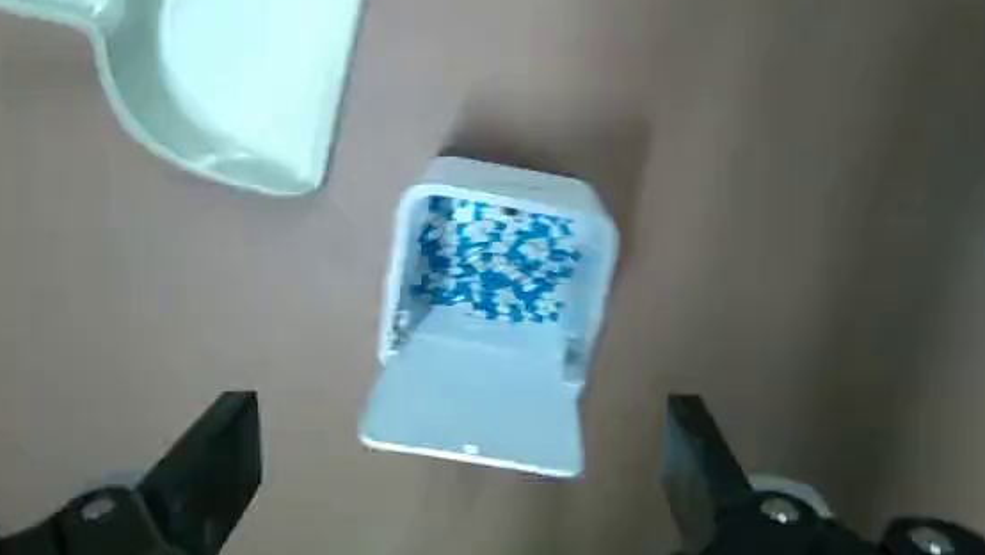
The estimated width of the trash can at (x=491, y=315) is 15 centimetres.
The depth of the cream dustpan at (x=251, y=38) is 56 centimetres.
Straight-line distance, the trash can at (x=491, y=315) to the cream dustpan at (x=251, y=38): 31 centimetres.
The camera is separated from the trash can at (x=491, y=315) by 60 centimetres.
